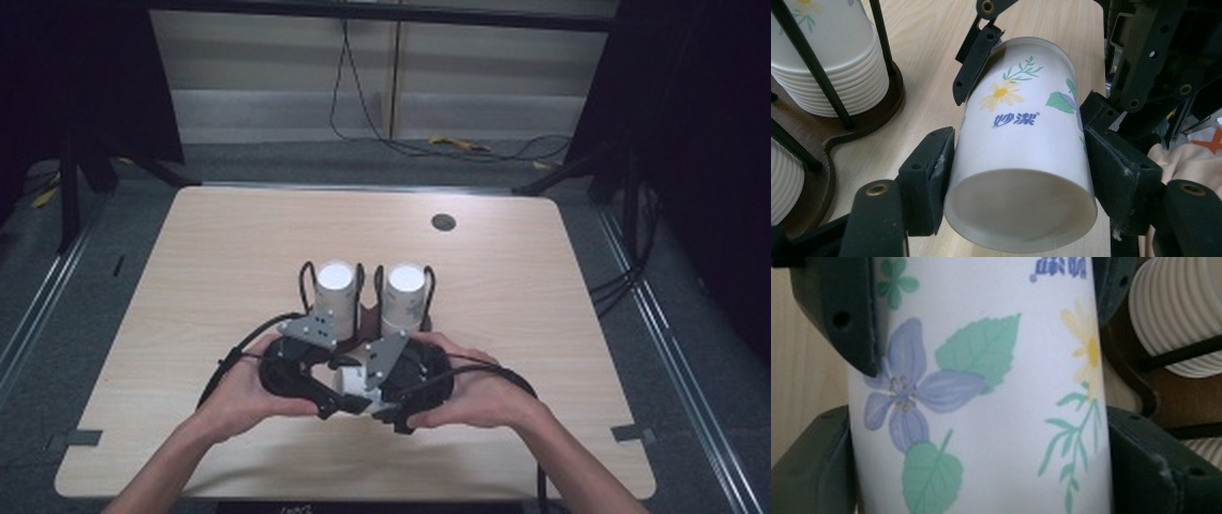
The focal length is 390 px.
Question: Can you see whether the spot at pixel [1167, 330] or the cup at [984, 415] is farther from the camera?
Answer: spot at pixel [1167, 330]

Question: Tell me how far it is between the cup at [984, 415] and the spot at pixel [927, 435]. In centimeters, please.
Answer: 1

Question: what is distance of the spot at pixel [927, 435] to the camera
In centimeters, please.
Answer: 6

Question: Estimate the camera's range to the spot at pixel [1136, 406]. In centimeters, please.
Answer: 22

